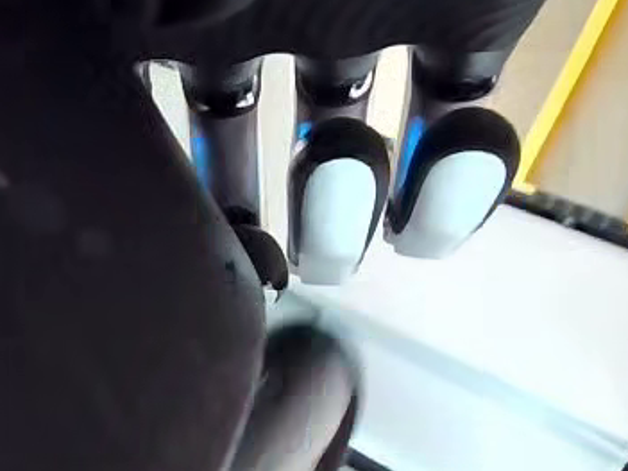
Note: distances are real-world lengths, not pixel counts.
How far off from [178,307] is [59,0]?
0.03 meters

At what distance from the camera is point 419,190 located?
114mm

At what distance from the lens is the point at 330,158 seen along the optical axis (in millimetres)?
103

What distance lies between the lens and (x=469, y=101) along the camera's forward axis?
0.10 m

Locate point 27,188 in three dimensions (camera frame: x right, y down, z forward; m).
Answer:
(-0.024, -0.004, 0.044)

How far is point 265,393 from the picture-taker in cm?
8.8

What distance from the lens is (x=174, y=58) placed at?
0.233 feet

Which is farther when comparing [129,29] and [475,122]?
[475,122]

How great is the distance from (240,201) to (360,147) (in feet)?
0.10

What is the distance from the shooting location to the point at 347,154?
0.339 ft

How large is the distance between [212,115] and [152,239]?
0.187ft

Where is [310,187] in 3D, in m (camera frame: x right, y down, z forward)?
(-0.001, -0.009, 0.107)

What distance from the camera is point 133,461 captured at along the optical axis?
0.04m

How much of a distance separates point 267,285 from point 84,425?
70 millimetres

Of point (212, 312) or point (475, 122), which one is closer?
point (212, 312)

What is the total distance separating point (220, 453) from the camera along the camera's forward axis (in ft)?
0.17

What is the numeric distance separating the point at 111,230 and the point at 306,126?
0.230ft

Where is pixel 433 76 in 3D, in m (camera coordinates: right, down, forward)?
(0.019, -0.025, 0.097)

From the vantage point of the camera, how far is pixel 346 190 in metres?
0.11

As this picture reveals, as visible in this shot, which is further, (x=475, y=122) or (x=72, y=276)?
(x=475, y=122)
